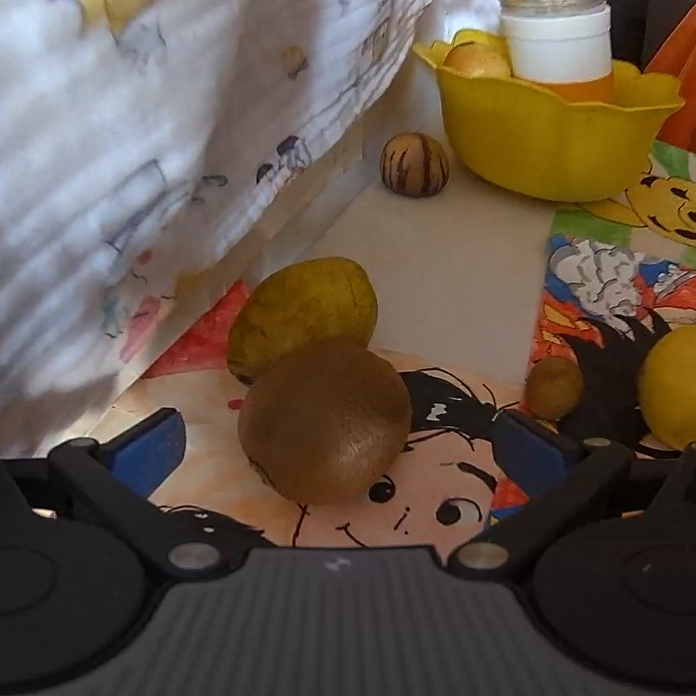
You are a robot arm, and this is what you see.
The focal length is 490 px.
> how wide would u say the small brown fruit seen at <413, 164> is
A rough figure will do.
Around 5 centimetres.
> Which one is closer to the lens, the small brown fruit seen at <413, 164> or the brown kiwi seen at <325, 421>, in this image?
The brown kiwi.
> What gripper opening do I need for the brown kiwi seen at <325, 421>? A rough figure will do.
Around 6 centimetres.
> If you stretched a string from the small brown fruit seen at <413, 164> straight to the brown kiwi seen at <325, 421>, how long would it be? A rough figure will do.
Around 23 centimetres.
